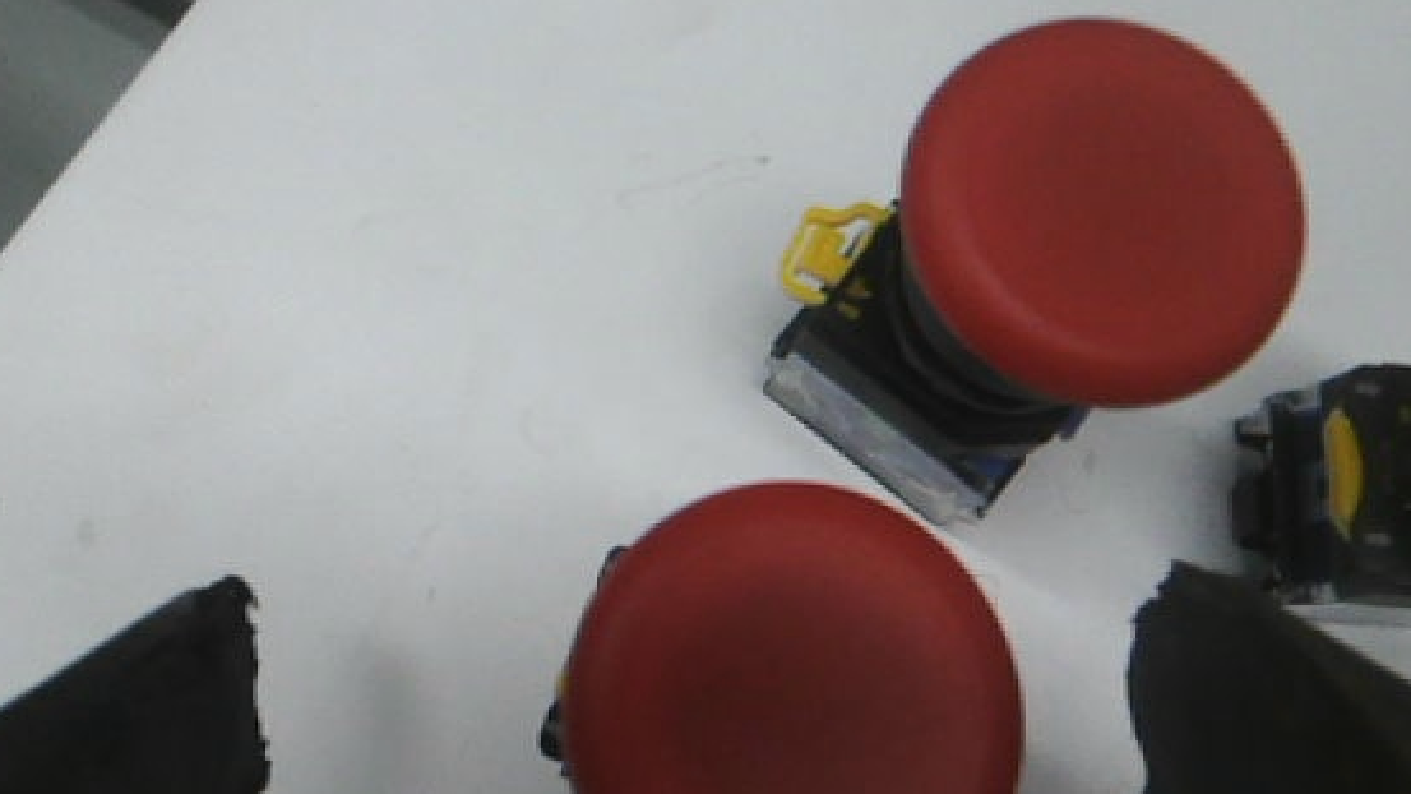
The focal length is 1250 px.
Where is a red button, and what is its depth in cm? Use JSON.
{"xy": [789, 713], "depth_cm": 10.3}
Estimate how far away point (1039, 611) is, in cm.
18.1
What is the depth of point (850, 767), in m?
0.10
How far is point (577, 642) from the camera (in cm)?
10.7
